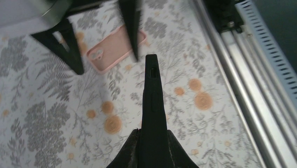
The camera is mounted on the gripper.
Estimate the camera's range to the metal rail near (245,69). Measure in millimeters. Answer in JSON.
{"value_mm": 343}
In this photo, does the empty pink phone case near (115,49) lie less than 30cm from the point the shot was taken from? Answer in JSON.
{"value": false}
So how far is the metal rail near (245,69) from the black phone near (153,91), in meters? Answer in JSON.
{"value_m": 0.330}
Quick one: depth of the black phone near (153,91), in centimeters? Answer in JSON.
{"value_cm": 9.8}
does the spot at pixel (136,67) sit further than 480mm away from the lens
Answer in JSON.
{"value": false}
